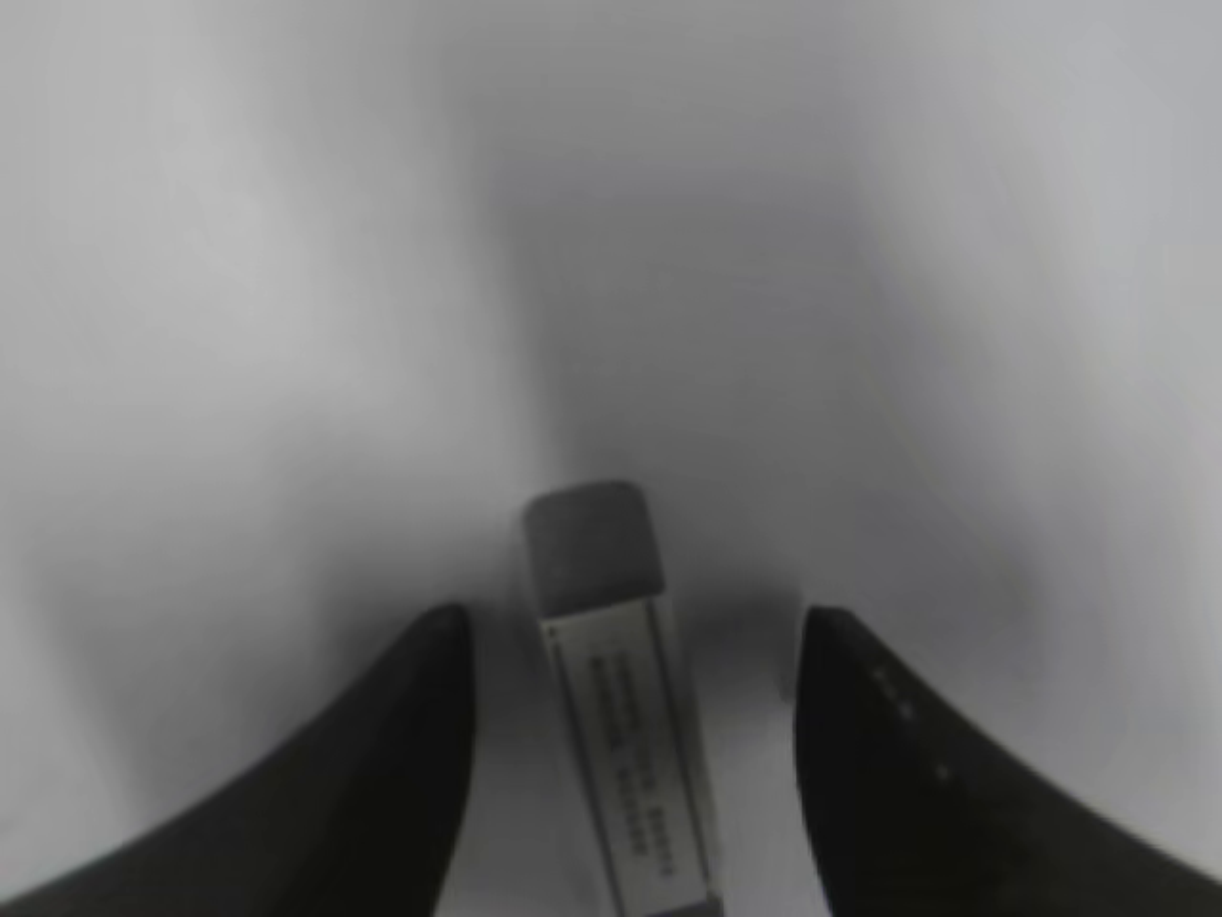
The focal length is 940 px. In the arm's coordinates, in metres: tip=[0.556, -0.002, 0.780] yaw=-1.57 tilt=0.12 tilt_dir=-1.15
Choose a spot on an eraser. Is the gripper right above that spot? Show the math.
Eraser: at (621, 707)
Spot straight below the gripper: (632, 701)
Error right in the image ≈ -0.002 m
Error up in the image ≈ 0.000 m
Image right, in the arm's axes = (cos(yaw), sin(yaw)) = (cos(-1.57), sin(-1.57)) = (0.001, -1.000)
Image up, in the arm's axes = (-sin(yaw), cos(yaw)) = (1.000, 0.001)
Move = error right × image right + error up × image up = -0.002 × (0.001, -1.000) + 0.000 × (1.000, 0.001) = (0.000, 0.002) m
Goal = tip + move = (0.556, -0.002) + (0.000, 0.002) = (0.556, 0.000) m
Distance to move = √(0.000² + 0.002²) = 0.002 m
Lined up (within 0.02 m)? 0.002 < 0.02, so yes
